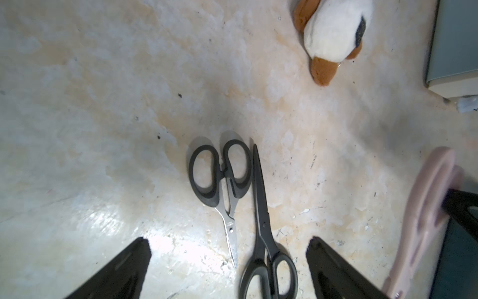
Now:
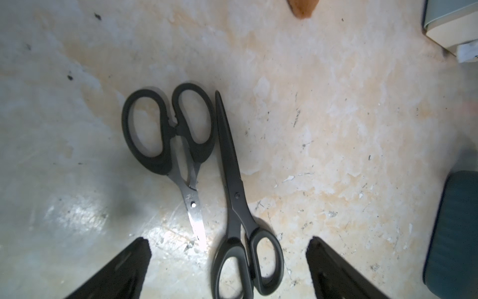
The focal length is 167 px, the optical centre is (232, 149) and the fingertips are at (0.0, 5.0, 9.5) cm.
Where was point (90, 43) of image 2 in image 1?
[173, 113]
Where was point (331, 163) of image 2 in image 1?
[341, 199]
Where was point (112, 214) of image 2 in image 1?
[174, 234]
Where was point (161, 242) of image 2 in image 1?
[204, 258]
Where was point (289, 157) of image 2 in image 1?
[305, 193]
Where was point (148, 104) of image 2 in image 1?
[205, 154]
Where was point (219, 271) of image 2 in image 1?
[247, 285]
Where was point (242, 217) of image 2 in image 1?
[266, 242]
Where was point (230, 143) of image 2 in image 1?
[262, 183]
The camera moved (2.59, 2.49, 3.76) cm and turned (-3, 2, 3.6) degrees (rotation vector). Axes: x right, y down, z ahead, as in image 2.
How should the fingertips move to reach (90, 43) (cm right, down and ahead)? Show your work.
Same point in image 1: (173, 113)
Lens distortion: small
With the camera's turn undone = (173, 113) rotated by (3, -2, -3.6) degrees = (163, 107)
Disparity in x = 163 - 90 = 73 px
Pixels from centre = 163 - 232 = -69 px
Depth = (focal length * move right - pixels from centre * move ahead) / disparity = (167 * 2.59 - (-69) * 3.76) / 73 = (432.53 - (-259.44)) / 73 = 691.97 / 73 = 9.5 cm
Right of the camera: about -8.1 cm
Down from the camera: about -5.7 cm
Offset = (right, down, depth) - fingertips = (-8.1, -5.7, 9.5) - (0.0, 5.0, 9.5) = (-8.1, -10.7, 0.0) cm
Between the fingers? no
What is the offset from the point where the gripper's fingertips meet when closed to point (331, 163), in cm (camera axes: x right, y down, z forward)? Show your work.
Same point in image 1: (341, 199)
Lens distortion: small, but non-square pixels can throw off triangulation
Depth: about 18.1 cm
Right of the camera = (x - centre x) * depth / focal length = (331 - 232) * 18.1 / 167 = 10.7 cm
Down from the camera = (y - centre y) * depth / focal length = (163 - 149) * 18.1 / 167 = 1.5 cm
Offset = (right, down, depth) - fingertips = (10.7, 1.5, 18.1) - (0.0, 5.0, 9.5) = (10.7, -3.5, 8.6) cm
Between the fingers? no
